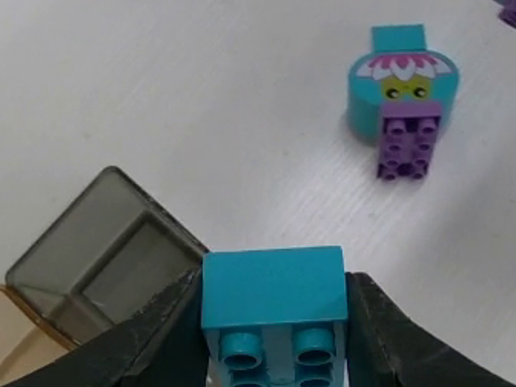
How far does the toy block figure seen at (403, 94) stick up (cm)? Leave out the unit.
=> 6.0
